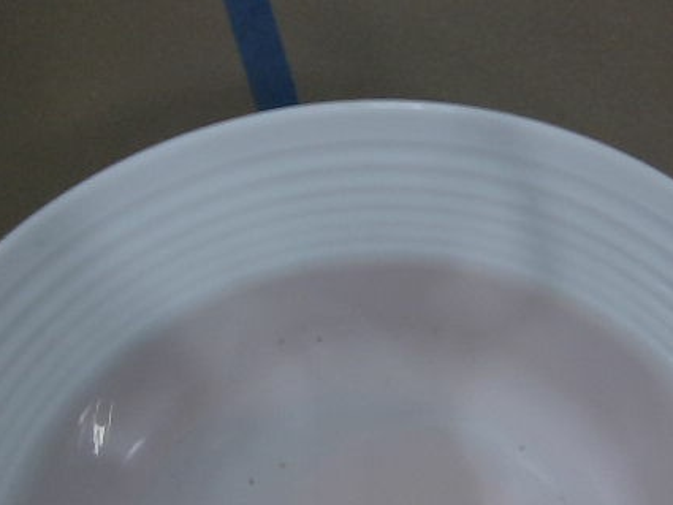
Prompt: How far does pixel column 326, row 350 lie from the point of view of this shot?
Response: 164 millimeters.

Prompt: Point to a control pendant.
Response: No control pendant in view.

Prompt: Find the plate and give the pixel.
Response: column 390, row 228

